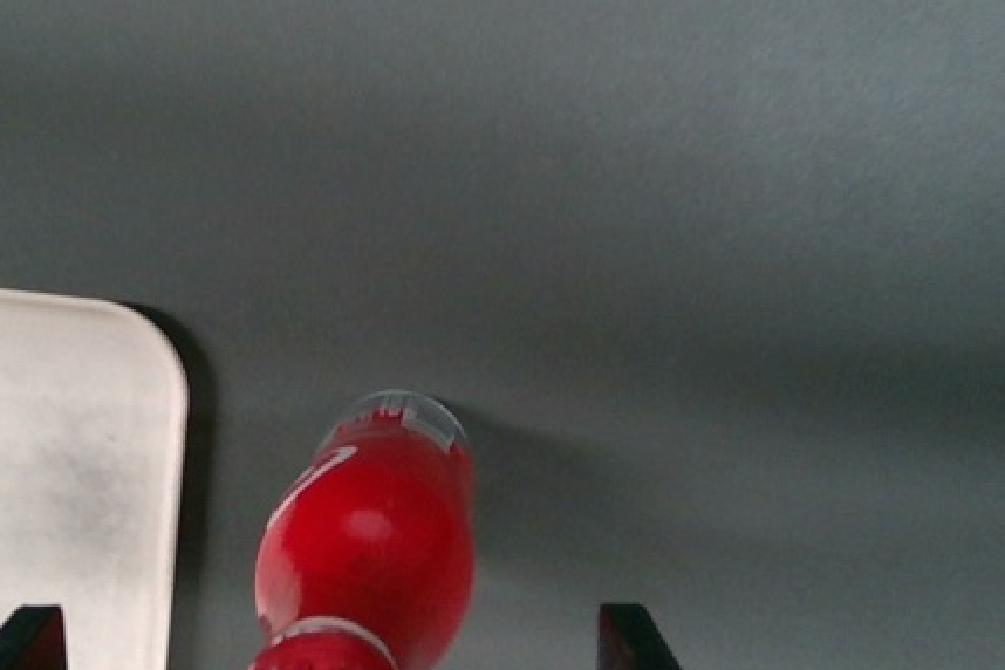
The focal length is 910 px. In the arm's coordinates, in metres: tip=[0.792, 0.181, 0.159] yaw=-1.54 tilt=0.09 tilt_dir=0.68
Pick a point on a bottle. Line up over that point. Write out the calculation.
Bottle: at (364, 551)
Spot straight below the gripper: (322, 622)
Gap right in the image ≈ 0.005 m
Gap up in the image ≈ 0.003 m
Image right, in the arm's axes = (cos(yaw), sin(yaw)) = (cos(-1.54), sin(-1.54)) = (0.031, -1.000)
Image up, in the arm's axes = (-sin(yaw), cos(yaw)) = (1.000, 0.031)
Move = gap right × image right + gap up × image up = 0.005 × (0.031, -1.000) + 0.003 × (1.000, 0.031) = (0.003, -0.005) m
New position = tip + move = (0.792, 0.181) + (0.003, -0.005) = (0.795, 0.176) m
Length of the move = √(0.003² + (-0.005)²) = 0.006 m
Lined up to begin with (within 0.02 m)? 0.006 < 0.02, so yes
